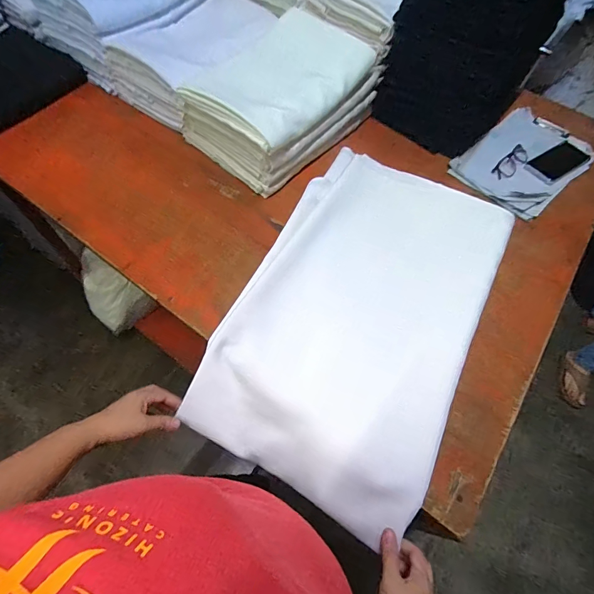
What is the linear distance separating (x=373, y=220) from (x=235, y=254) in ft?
0.956

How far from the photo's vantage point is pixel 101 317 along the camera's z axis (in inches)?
50.62

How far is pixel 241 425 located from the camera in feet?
1.917

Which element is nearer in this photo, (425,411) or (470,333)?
(425,411)

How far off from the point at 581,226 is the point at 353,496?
744 millimetres

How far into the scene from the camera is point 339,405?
1.947 feet

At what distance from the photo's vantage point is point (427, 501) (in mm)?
505

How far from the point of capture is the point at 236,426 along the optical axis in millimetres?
582

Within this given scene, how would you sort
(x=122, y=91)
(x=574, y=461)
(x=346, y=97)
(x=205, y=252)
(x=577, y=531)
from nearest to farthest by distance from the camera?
(x=205, y=252) < (x=346, y=97) < (x=122, y=91) < (x=577, y=531) < (x=574, y=461)

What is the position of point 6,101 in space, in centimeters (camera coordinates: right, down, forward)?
(-96.7, -65.0, 117.8)

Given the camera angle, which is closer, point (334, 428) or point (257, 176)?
point (334, 428)

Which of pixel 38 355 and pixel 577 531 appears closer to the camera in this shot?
pixel 577 531

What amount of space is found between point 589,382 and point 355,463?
4.586 ft

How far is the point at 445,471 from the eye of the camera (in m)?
0.529

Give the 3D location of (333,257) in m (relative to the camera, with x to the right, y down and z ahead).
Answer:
(0.070, -0.075, 0.676)

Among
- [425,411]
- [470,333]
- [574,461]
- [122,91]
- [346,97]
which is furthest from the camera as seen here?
[574,461]

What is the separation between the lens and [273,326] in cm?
61.8

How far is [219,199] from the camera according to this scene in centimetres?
76.8

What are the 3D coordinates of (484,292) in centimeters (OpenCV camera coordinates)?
(34.7, -0.9, 65.4)

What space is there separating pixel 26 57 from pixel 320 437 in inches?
56.31

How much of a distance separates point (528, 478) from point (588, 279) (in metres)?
1.257

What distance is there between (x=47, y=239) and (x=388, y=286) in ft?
4.039

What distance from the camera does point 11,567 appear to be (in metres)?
0.158
